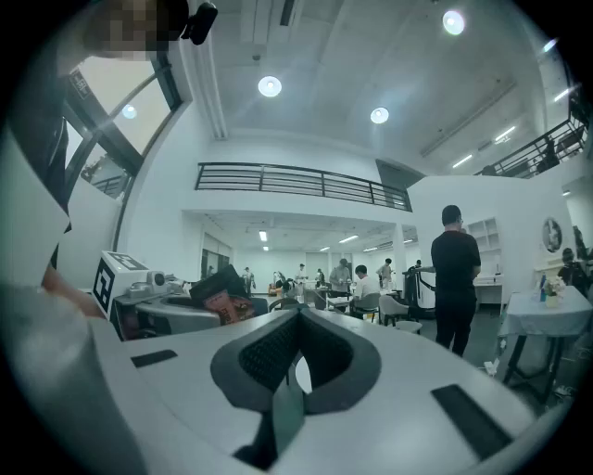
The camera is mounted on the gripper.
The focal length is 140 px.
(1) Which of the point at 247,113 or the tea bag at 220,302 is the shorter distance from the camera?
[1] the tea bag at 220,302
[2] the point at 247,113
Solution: 1
